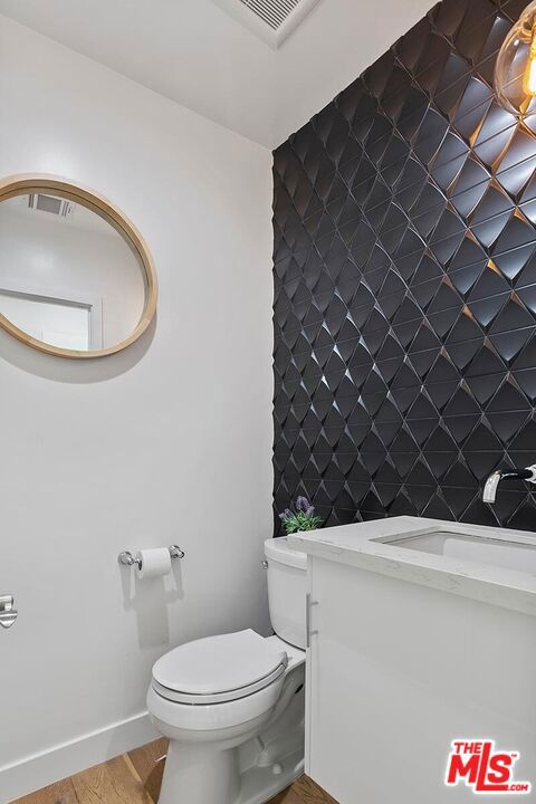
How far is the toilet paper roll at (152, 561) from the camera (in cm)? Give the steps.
Edges: (138, 569), (171, 569)
True span: about 12.1 cm
Span in the image = 171 - 138 = 33 px
Focal length: about 440 px
Depth = focal length * true span / span in the image = 440 * 12.1 / 33 = 161.3 cm
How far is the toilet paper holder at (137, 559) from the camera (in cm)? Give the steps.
Edges: (118, 562), (184, 553)
True span: about 24.8 cm
Span in the image = sqrt((184 - 118)^2 + (562 - 553)^2) = 67 px
Depth = focal length * true span / span in the image = 440 * 24.8 / 67 = 162.9 cm
